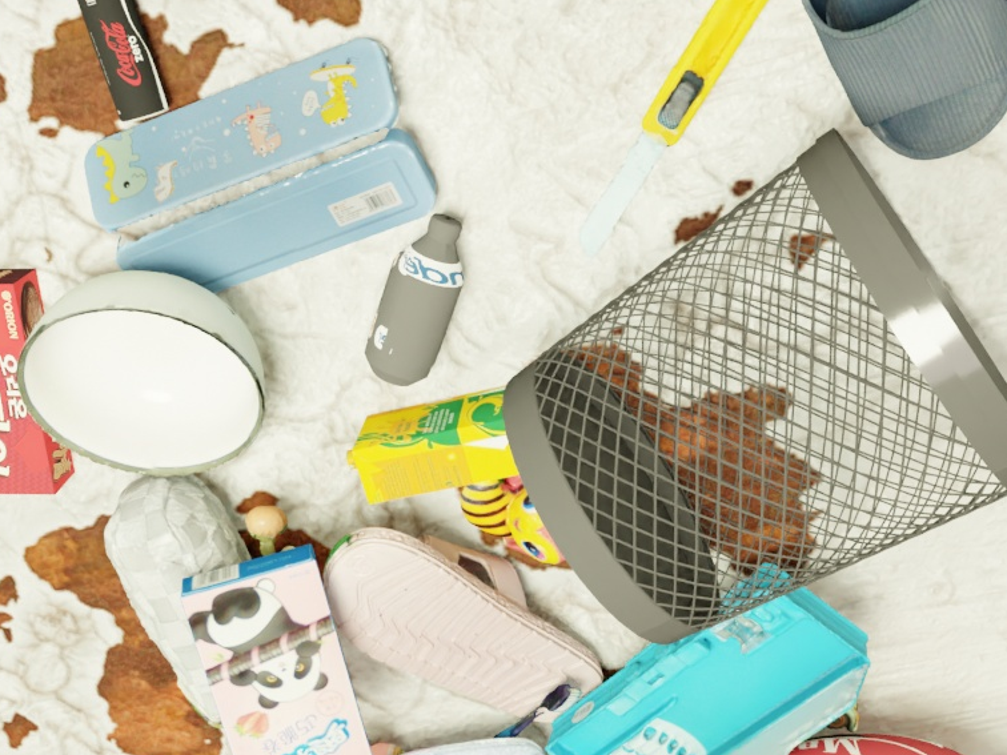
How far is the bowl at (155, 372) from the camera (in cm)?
78.2
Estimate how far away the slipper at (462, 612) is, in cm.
86.1
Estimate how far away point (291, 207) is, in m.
0.730
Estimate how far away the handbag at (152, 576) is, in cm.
84.3
